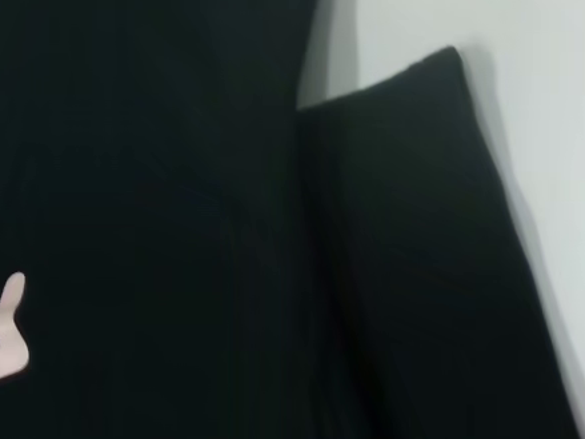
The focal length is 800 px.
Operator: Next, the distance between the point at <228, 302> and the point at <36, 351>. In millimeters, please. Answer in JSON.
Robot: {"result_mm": 101}
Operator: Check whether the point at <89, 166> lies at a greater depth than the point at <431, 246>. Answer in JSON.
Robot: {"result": true}
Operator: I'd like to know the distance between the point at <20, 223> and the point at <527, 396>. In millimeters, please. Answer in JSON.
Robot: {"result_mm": 241}
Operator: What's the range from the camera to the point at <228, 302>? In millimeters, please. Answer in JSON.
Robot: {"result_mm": 290}
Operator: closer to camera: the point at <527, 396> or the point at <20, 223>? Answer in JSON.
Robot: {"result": "point at <527, 396>"}
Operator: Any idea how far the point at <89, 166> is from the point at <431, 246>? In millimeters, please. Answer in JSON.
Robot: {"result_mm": 167}
